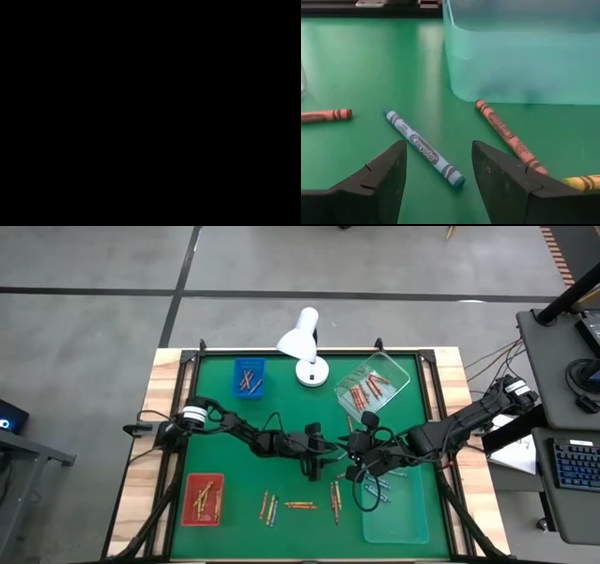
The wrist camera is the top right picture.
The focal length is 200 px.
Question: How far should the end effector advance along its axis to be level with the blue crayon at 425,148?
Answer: 27 mm

